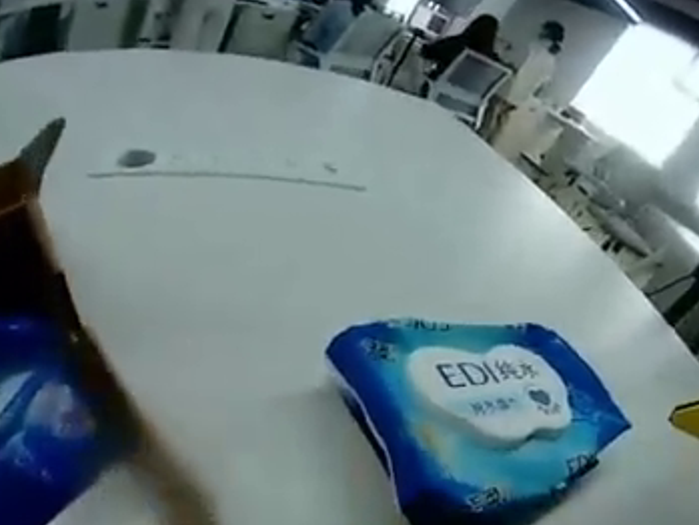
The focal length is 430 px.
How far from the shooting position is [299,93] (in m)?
0.694

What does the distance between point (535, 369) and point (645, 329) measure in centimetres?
34.7

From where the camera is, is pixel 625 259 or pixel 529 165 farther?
pixel 529 165

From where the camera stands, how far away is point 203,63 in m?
0.707

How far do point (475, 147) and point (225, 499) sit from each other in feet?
2.605

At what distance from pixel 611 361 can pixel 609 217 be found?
2.394 m

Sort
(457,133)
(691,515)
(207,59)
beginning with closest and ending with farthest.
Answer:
1. (691,515)
2. (207,59)
3. (457,133)

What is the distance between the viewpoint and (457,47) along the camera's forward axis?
253.2cm

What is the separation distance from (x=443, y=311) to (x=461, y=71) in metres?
2.654

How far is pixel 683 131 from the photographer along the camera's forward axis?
9.977 ft

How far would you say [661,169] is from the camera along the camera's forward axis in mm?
3236

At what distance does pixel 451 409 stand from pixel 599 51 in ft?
16.717

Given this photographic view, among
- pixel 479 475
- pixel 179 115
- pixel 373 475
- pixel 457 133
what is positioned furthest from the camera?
pixel 457 133

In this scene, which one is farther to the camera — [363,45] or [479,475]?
[363,45]

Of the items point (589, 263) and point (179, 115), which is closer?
point (179, 115)

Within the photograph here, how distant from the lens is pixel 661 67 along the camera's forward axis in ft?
10.541

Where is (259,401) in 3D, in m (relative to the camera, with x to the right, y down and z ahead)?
(-0.049, 0.068, 0.208)

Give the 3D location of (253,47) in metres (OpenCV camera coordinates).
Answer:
(-0.711, -1.422, 2.484)

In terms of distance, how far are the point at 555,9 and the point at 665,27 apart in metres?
1.409

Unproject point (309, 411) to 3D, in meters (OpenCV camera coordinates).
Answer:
(-0.023, 0.076, 0.212)

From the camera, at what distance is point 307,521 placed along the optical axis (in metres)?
0.162

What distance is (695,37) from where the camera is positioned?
2840 millimetres

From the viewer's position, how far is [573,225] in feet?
2.195
